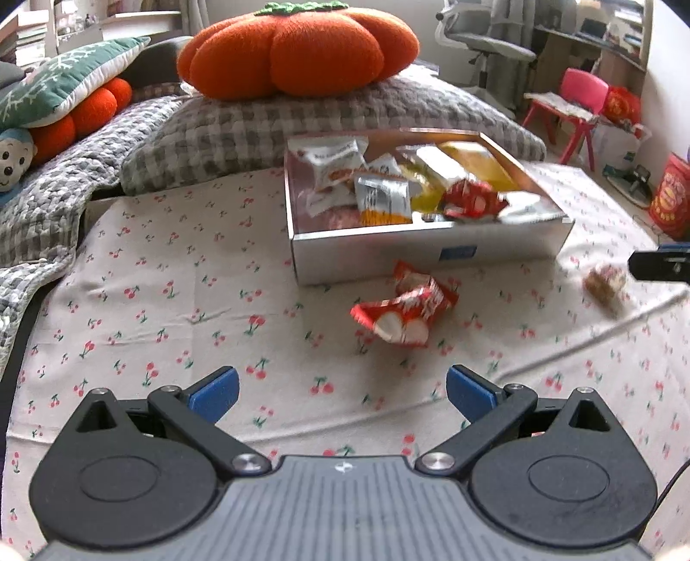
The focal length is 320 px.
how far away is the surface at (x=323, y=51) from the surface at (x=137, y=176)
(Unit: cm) 27.7
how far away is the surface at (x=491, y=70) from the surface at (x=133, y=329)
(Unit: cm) 225.2
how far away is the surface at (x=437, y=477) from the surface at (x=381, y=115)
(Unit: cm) 41.6
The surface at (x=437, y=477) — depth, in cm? 5.6
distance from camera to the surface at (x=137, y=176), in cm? 33.3
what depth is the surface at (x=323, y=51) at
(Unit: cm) 29.4
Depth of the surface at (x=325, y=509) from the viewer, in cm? 4.7
